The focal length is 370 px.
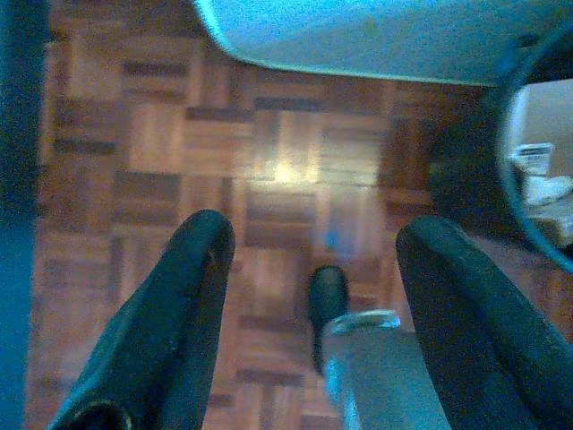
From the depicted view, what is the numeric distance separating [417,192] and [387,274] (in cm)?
15.3

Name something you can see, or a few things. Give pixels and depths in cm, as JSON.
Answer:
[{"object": "bin", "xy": [515, 193], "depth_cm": 37.6}]

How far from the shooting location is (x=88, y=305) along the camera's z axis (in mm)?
629

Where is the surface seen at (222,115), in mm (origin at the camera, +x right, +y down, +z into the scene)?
(-116, -177, 633)

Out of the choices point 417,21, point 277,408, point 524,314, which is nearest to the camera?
point 524,314

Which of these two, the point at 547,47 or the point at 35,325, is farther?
the point at 35,325

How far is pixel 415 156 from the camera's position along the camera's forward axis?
63.0 cm

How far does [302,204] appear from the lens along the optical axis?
25.02 inches

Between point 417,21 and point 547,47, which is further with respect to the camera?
point 417,21

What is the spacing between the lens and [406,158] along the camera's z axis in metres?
0.63

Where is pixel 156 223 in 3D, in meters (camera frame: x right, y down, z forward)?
(-0.231, 0.012, 0.633)

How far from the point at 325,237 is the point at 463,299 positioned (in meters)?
0.57

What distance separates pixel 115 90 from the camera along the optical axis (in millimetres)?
632

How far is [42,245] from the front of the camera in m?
0.63

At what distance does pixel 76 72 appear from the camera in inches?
24.90

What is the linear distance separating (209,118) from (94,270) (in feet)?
1.09

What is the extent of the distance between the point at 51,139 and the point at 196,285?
70.8 cm

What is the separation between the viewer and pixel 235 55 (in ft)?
1.99
